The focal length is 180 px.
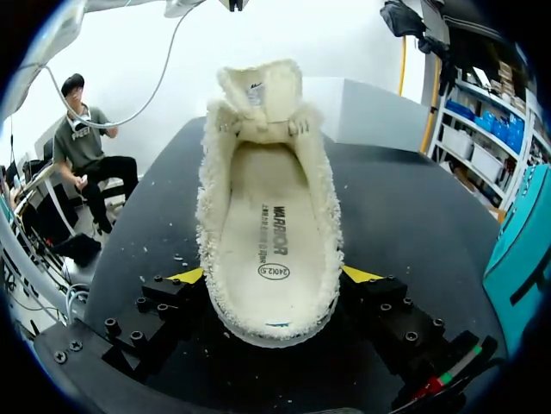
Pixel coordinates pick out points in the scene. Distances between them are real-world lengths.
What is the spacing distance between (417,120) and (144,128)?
6.123 ft

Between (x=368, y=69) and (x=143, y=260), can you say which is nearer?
(x=143, y=260)

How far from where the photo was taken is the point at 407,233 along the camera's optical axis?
0.154m

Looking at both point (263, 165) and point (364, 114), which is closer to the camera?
point (263, 165)

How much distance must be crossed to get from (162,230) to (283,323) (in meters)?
0.140

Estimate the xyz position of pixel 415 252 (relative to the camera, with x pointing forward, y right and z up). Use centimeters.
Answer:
(13.4, 13.5, -4.6)

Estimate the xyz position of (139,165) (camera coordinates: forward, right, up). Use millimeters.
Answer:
(1429, -1370, 396)

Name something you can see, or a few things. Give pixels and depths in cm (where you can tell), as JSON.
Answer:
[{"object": "insole", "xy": [271, 234], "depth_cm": 12.2}, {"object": "tongue", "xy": [259, 90]}]

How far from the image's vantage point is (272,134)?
157mm

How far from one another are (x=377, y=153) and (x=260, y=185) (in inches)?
12.04

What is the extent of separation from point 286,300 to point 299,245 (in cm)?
4.0

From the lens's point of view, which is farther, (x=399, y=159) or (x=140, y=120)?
(x=140, y=120)

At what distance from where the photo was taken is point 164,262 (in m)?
0.122

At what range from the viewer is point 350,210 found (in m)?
0.183

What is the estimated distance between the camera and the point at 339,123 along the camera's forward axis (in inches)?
13.14

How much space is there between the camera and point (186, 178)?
0.225 m

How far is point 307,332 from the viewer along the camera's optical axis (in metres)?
0.067

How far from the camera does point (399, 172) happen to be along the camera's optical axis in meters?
0.269
